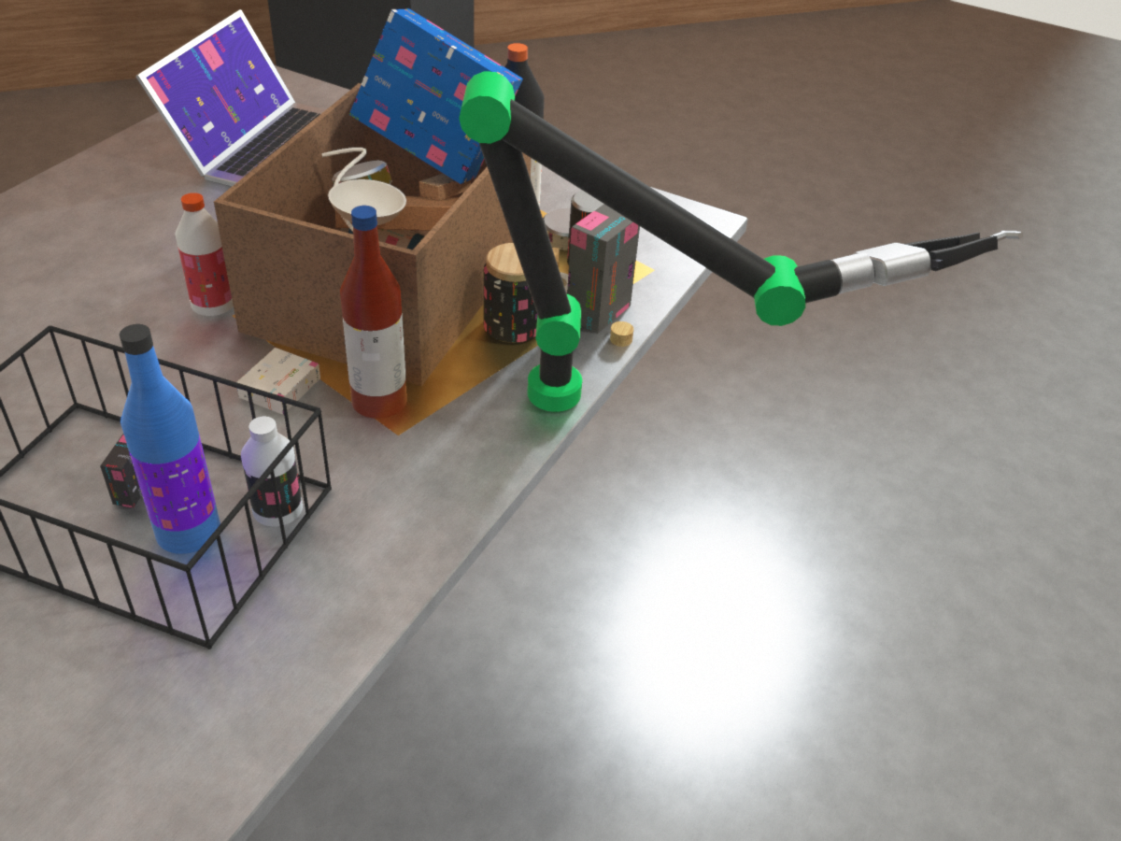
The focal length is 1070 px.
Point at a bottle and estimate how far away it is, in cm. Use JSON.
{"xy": [165, 450], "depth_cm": 116.1}
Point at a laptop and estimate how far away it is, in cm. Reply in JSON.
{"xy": [225, 101], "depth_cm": 195.1}
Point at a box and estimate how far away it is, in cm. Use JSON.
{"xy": [280, 378], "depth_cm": 146.9}
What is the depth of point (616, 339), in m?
1.602
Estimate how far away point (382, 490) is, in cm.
136.4
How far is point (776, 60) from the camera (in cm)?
466.8
